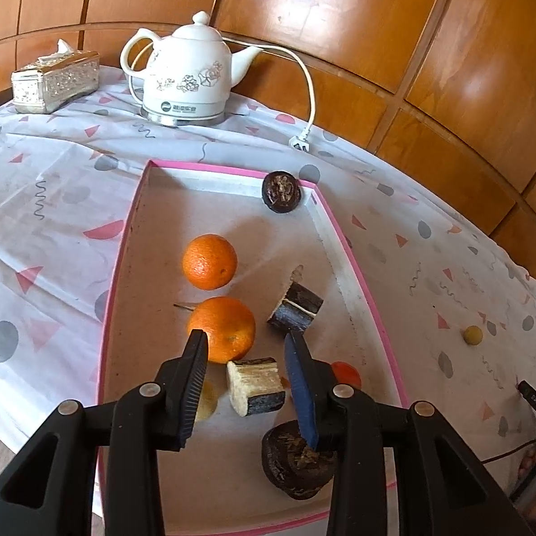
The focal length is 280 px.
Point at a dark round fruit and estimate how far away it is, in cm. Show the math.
Location: (282, 191)
Edge pixels: (281, 171), (281, 213)
Apparent size = 213 - 171 = 42 px
True size ≈ 4.5 cm
Depth = focal length · true size / apparent size = 280 · 4.5 / 42 = 30.0 cm
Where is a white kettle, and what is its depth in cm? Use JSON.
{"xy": [187, 77], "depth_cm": 33.7}
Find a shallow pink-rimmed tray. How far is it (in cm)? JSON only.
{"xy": [350, 264], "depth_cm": 23.2}
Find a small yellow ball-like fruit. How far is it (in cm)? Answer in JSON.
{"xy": [473, 335], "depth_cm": 25.2}
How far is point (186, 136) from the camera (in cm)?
35.0
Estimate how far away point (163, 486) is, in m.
0.111
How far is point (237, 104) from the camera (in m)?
0.469
